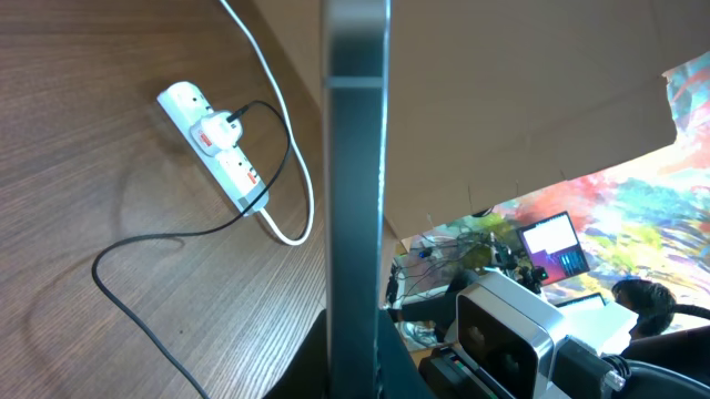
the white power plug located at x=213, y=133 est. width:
6.4 centimetres
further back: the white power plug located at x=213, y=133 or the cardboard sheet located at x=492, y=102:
the cardboard sheet
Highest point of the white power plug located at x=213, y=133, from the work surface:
5.9 centimetres
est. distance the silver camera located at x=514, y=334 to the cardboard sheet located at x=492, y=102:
72.9 centimetres
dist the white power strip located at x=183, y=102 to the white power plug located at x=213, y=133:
6.9 centimetres
